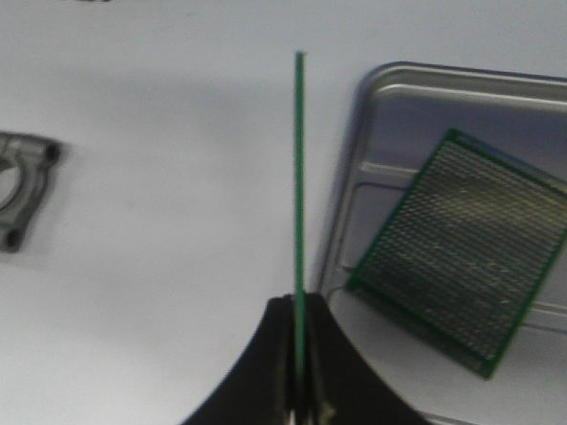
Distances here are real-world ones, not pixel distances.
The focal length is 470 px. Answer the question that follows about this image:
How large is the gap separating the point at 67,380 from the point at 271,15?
191 mm

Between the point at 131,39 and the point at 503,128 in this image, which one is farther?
the point at 131,39

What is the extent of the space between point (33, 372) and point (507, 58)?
24.3 centimetres

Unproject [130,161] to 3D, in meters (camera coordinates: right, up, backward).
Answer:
(-0.071, 0.024, -0.221)

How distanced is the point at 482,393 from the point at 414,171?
8.7 cm

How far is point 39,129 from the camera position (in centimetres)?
23.4

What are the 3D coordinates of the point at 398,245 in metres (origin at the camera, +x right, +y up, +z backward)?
(0.046, -0.013, -0.188)

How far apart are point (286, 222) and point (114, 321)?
0.081 metres

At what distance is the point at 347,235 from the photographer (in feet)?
0.631

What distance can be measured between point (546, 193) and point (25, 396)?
0.221 meters

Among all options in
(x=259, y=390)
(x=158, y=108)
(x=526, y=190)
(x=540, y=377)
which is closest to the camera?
(x=259, y=390)

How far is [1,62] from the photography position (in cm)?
25.2

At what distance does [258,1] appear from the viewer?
0.801 feet

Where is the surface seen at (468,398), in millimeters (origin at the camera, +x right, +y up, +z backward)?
(64, -65, -166)

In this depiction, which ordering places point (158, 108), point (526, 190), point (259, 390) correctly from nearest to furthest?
point (259, 390), point (526, 190), point (158, 108)

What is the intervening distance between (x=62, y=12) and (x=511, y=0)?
232 mm

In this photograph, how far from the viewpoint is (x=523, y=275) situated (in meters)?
0.178

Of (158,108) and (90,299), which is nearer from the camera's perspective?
(90,299)

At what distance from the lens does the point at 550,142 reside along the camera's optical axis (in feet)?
0.638

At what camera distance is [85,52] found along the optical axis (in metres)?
0.247

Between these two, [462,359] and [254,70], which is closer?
[462,359]

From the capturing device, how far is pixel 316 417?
0.071m

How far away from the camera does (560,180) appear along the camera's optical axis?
18.8 centimetres
